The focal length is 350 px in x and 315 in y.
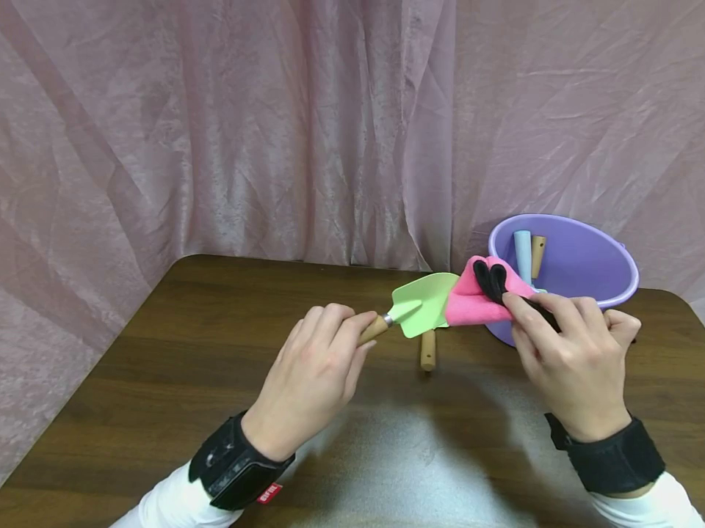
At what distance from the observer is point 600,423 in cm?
27.7

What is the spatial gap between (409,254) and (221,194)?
1.106 feet

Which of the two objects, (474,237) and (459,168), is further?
(474,237)

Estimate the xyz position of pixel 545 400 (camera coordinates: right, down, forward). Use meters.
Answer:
(0.174, 0.137, 0.300)

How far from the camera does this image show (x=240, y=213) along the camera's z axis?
64.4cm

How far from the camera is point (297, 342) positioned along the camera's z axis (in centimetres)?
34.1

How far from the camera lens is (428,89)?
0.407m

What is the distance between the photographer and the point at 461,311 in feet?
1.202

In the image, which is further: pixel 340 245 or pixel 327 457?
pixel 340 245

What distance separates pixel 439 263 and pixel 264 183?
13.66 inches

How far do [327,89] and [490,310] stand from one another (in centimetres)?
35.0

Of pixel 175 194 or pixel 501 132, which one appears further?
pixel 175 194

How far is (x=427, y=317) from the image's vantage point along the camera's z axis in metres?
0.397

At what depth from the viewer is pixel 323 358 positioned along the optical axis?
12.51 inches

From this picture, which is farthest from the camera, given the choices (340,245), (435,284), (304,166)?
(340,245)

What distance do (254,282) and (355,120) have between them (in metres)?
0.380

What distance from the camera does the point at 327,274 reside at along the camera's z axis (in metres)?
0.712

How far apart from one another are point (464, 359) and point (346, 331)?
0.300 meters

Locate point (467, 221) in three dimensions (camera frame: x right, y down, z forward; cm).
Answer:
(19.7, -8.1, 58.4)

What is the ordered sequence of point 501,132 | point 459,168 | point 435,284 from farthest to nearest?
point 459,168 > point 501,132 > point 435,284

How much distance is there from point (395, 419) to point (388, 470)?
2.66 inches

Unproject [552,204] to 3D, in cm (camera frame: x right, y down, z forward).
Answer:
(32.2, -10.6, 53.2)

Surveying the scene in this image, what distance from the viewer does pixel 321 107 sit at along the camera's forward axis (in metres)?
0.459
